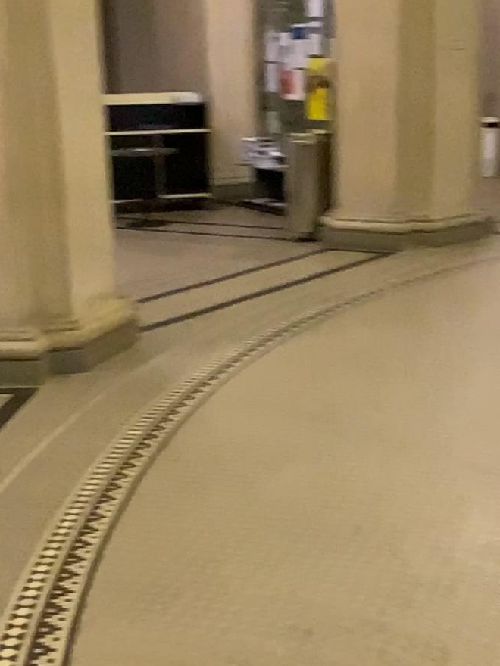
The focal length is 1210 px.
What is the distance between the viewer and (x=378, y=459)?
472 cm

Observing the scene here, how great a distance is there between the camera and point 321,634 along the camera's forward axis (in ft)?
10.8

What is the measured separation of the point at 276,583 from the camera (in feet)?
11.9

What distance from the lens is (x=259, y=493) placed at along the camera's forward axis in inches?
173

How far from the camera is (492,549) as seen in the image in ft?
12.6
